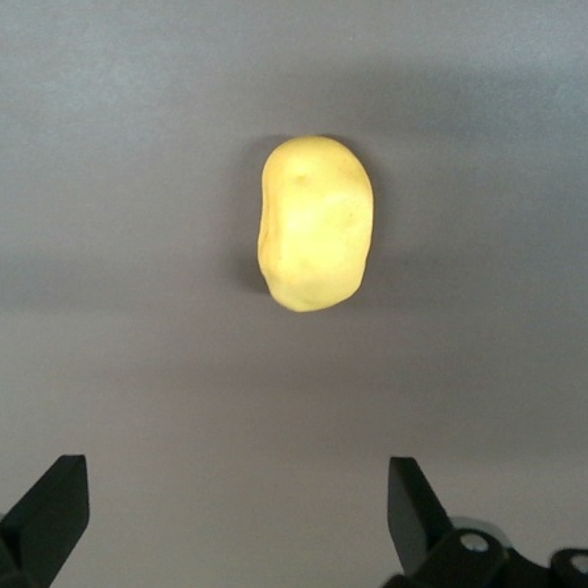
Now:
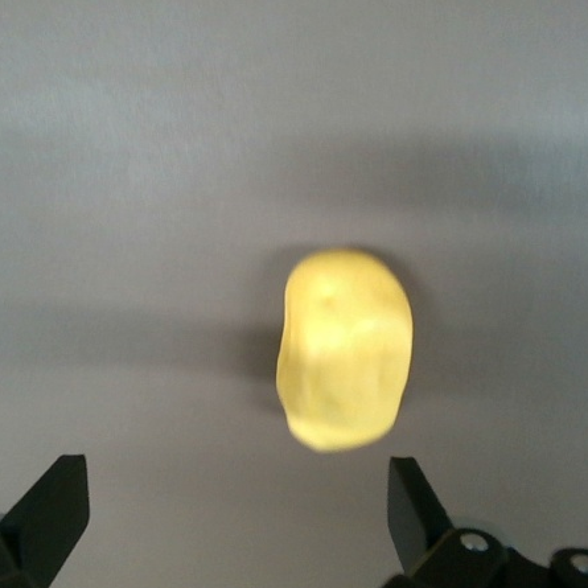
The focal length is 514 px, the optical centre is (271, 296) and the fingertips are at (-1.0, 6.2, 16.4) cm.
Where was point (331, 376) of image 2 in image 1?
[305, 241]
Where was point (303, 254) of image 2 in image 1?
[276, 144]
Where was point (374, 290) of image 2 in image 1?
[340, 167]
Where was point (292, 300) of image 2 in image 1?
[269, 180]
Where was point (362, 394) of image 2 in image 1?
[333, 255]
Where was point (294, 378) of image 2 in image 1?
[273, 248]
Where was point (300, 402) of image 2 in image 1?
[280, 268]
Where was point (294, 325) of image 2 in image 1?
[272, 201]
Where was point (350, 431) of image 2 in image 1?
[325, 289]
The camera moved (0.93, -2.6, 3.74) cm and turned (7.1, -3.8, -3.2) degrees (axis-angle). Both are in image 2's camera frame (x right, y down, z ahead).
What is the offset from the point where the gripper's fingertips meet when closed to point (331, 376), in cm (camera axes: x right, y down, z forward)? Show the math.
Match in image 1: (305, 241)
Lens distortion: small
With the camera's turn undone = (305, 241) rotated by (-7.1, 3.8, 3.2) degrees = (340, 308)
Shift in y = 308 - 376 = -68 px
Pixels from centre = 308 - 296 = 12 px
Depth = (focal length * move down - pixels from centre * move ahead) / shift = (514 * (-2.6) - 12 * 3.74) / (-68) = (-1336.4 - 44.88) / (-68) = -1381.28 / (-68) = 20.3 cm
Right of the camera = (x - centre x) * depth / focal length = (331 - 271) * 20.3 / 514 = 2.4 cm
Down from the camera = (y - centre y) * depth / focal length = (376 - 296) * 20.3 / 514 = 3.2 cm
From the fingertips = (right, down, depth) - fingertips = (2.4, 3.2, 20.3) - (-1.0, 6.2, 16.4) = (3.4, -3.0, 3.9) cm
Would the fingertips close on that exact spot? no
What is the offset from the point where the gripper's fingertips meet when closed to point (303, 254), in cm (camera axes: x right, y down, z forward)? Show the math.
Match in image 1: (276, 144)
Lens distortion: small
With the camera's turn undone = (276, 144) rotated by (-7.1, 3.8, 3.2) degrees = (316, 212)
Shift in y = 212 - 254 = -42 px
Pixels from centre = 212 - 296 = -84 px
Depth = (focal length * move down - pixels from centre * move ahead) / shift = (514 * (-2.6) - (-84) * 3.74) / (-42) = (-1336.4 - (-314.16)) / (-42) = -1022.24 / (-42) = 24.3 cm
Right of the camera = (x - centre x) * depth / focal length = (303 - 271) * 24.3 / 514 = 1.5 cm
Down from the camera = (y - centre y) * depth / focal length = (254 - 296) * 24.3 / 514 = -2.0 cm
From the fingertips = (right, down, depth) - fingertips = (1.5, -2.0, 24.3) - (-1.0, 6.2, 16.4) = (2.5, -8.2, 7.9) cm
Would the fingertips close on that exact spot? no
